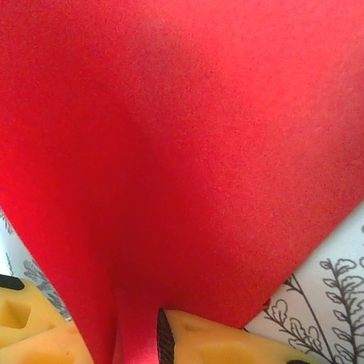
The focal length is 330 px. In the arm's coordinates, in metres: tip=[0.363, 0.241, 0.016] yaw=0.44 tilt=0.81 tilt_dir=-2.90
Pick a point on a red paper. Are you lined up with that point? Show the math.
Red paper: at (183, 139)
Where the gripper would land if lowered straight down: (142, 323)
Gap right in the image ≈ 0.013 m
Gap up in the image ≈ 0.054 m
Image right, in the arm's axes = (cos(yaw), sin(yaw)) = (cos(0.44), sin(0.44)) = (0.905, 0.426)
Image up, in the arm's axes = (-sin(yaw), cos(yaw)) = (-0.426, 0.905)
Move = gap right × image right + gap up × image up = 0.013 × (0.905, 0.426) + 0.054 × (-0.426, 0.905) = (-0.011, 0.054) m
Goal = tip + move = (0.363, 0.241) + (-0.011, 0.054) = (0.352, 0.295) m
Length of the move = √((-0.011)² + 0.054²) = 0.055 m
Lined up (within 0.02 m)? 0.055 ≥ 0.02, so no
